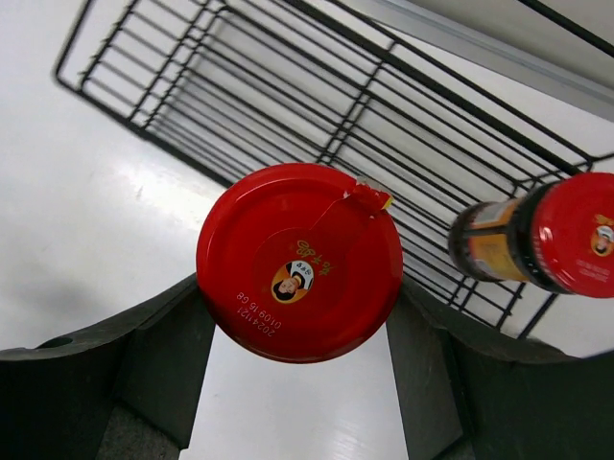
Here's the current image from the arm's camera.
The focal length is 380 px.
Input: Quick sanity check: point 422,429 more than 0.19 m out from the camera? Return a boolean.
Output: false
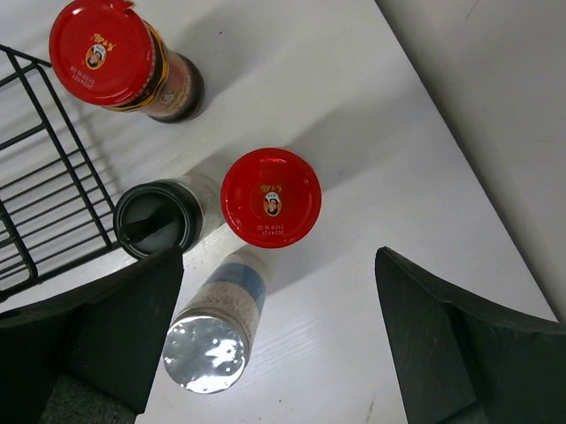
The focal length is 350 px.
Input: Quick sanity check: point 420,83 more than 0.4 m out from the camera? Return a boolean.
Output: false
